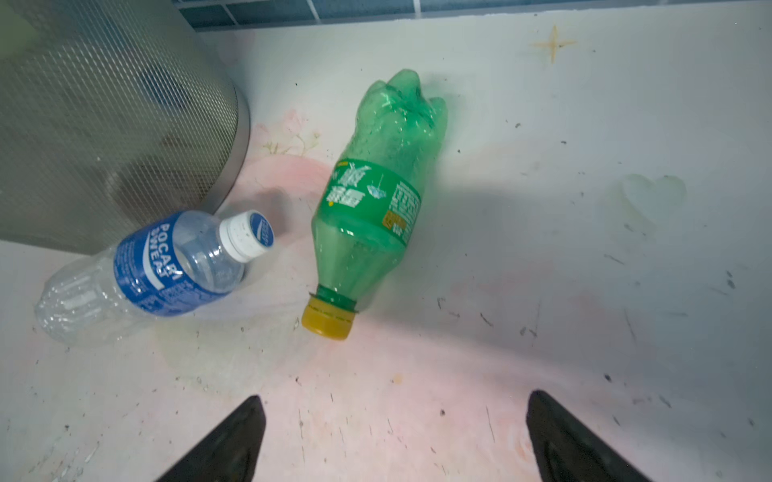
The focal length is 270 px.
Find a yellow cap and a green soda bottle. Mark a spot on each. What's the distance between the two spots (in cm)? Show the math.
Yellow cap: pixel (328, 320), depth ≈ 15.5 cm
Green soda bottle: pixel (363, 221), depth ≈ 15.0 cm
Gap in the image plane ≈ 5.6 cm
Depth gap = 15.5 − 15.0 = 0.5 cm
Straight-line distance = √(gap in the image plane² + depth gap²) = √(5.6² + 0.5²) = 5.6 cm
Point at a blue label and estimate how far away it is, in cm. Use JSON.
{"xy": [154, 282], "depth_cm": 17.3}
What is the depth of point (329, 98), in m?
0.260
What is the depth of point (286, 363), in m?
0.198
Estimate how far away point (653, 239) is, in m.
0.168
